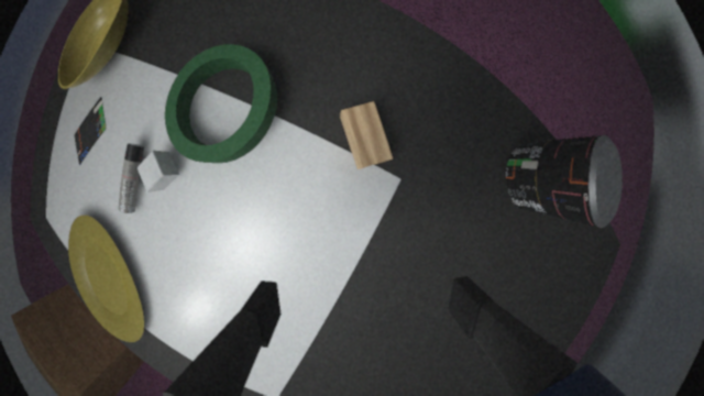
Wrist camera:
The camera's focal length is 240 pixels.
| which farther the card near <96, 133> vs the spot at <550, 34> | the spot at <550, 34> |
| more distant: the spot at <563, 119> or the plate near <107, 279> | the spot at <563, 119> |
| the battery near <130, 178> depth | 6.3 inches |
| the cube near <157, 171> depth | 6.1 inches |
